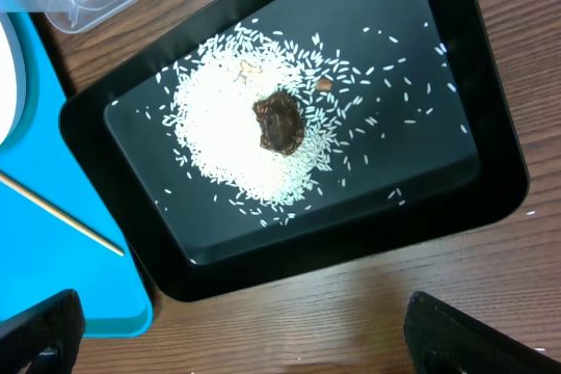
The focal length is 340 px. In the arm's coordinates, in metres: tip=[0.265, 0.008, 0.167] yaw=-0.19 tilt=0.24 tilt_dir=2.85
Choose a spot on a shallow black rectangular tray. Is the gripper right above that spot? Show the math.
Shallow black rectangular tray: at (465, 193)
Going straight down, the gripper lands at: (298, 146)
Error right in the picture ≈ 0.117 m
Error up in the picture ≈ -0.026 m
Picture right, in the arm's axes = (cos(yaw), sin(yaw)) = (cos(-0.19), sin(-0.19)) = (0.982, -0.189)
Picture up, in the arm's axes = (-sin(yaw), cos(yaw)) = (0.189, 0.982)
Move = error right × picture right + error up × picture up = 0.117 × (0.982, -0.189) + (-0.026) × (0.189, 0.982) = (0.110, -0.048) m
New position = tip + move = (0.265, 0.008) + (0.110, -0.048) = (0.375, -0.040) m
Distance to move = √(0.110² + (-0.048)²) = 0.120 m
Lined up (within 0.02 m)? 0.120 ≥ 0.02, so no
